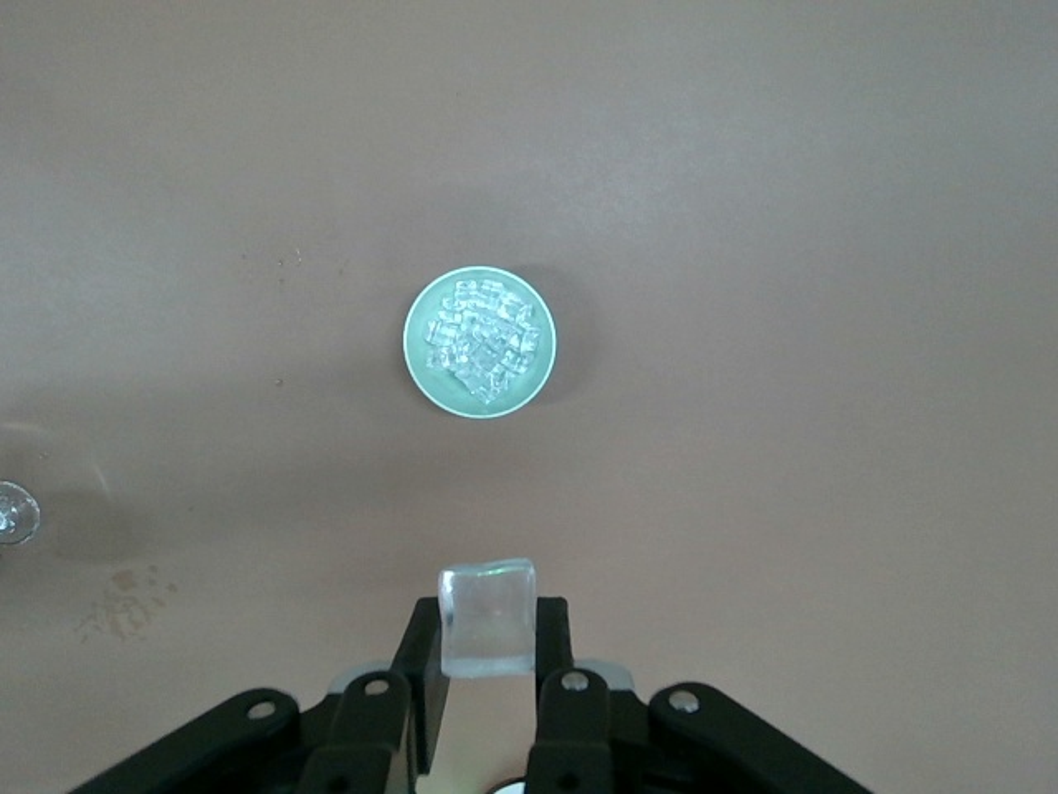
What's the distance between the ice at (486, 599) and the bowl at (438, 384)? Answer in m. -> Roughly 0.434 m
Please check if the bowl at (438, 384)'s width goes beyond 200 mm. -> No
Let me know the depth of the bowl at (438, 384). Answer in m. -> Roughly 0.584 m
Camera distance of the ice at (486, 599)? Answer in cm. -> Roughly 16.1 cm
